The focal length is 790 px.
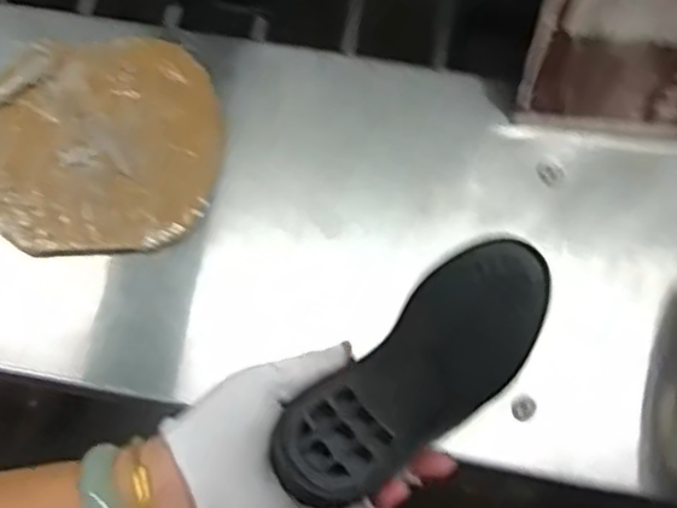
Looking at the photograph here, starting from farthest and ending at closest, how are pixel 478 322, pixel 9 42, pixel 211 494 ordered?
1. pixel 9 42
2. pixel 478 322
3. pixel 211 494

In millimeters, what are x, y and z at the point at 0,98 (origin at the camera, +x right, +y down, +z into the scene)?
(-214, -99, 493)

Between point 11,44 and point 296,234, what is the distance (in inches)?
9.65

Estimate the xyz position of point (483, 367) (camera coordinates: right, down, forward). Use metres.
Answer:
(0.080, 0.063, 0.440)

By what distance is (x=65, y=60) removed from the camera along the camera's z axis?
0.504 meters

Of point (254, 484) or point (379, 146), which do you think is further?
point (379, 146)

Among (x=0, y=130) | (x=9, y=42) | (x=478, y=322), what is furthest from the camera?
(x=9, y=42)

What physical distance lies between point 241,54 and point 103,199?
0.132m

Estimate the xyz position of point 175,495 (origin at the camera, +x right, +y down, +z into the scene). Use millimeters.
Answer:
(-77, 114, 368)

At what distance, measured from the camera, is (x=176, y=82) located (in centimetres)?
50.4

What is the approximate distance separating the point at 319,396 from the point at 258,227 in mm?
134

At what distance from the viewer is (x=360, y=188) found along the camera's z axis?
504 millimetres

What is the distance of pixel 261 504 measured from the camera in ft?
1.261

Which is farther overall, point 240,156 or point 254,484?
point 240,156

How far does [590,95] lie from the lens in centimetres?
46.8

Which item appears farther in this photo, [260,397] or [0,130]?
[0,130]

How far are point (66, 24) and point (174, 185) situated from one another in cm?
17.0

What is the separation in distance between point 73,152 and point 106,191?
3.3 centimetres

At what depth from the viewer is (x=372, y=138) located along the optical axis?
512mm

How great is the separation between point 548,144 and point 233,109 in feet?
0.660

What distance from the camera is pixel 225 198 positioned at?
0.489 m

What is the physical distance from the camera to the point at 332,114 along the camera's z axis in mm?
510

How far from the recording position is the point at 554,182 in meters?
0.501
